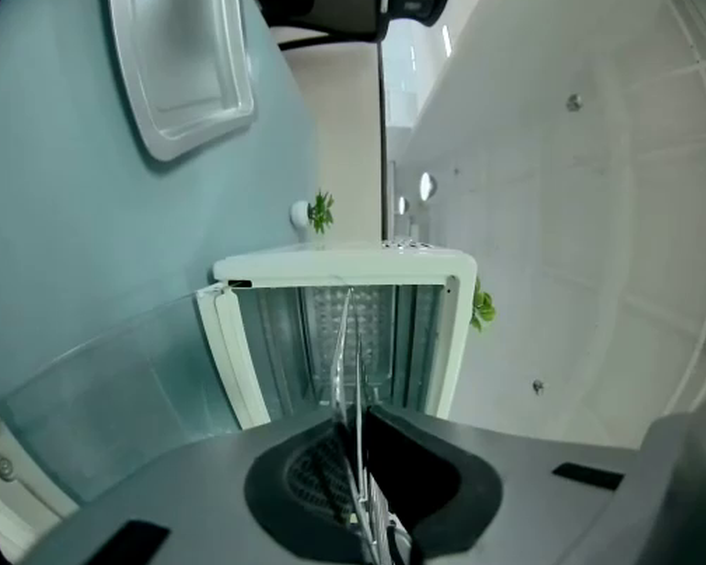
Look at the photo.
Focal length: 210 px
Find an oven. Give the pixel, then the depth in cm.

(339,276), 18.9 centimetres

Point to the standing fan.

I can't tell, because I don't see any standing fan.

